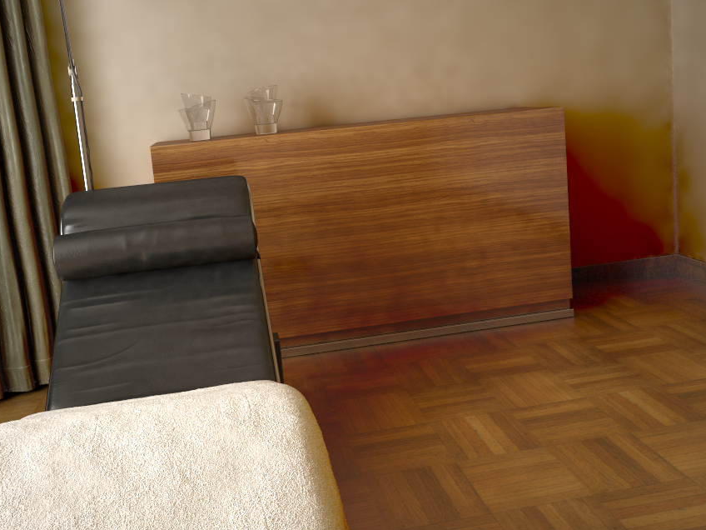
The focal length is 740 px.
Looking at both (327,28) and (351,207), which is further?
(327,28)

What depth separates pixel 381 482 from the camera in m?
2.01

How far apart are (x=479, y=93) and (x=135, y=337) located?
82.1 inches

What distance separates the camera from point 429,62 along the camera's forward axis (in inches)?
130

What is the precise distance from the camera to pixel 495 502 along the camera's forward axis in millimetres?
1886

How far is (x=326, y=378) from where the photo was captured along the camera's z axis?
2756 millimetres

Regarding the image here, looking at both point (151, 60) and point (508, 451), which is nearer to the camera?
point (508, 451)

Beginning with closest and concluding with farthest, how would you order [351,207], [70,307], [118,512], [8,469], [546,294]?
[118,512]
[8,469]
[70,307]
[351,207]
[546,294]

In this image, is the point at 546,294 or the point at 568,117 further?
the point at 568,117

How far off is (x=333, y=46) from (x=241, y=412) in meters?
2.30

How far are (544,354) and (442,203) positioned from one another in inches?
27.6

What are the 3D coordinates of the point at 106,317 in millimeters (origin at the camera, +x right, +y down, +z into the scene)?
(-677, 142, 2014)

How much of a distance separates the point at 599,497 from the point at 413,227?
137 centimetres

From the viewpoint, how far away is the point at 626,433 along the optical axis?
2.18 metres

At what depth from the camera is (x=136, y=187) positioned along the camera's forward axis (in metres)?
2.28

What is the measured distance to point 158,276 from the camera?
2131 mm

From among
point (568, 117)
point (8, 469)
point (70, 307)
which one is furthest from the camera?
point (568, 117)

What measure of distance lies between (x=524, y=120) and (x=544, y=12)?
2.35ft

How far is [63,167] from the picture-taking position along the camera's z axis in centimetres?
287

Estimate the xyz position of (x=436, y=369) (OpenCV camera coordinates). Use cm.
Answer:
(31, 38, 276)

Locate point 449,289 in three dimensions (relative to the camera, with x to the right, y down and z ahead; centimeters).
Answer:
(40, 10, 308)

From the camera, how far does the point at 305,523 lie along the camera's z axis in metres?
1.06

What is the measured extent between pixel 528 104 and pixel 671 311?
3.63 feet
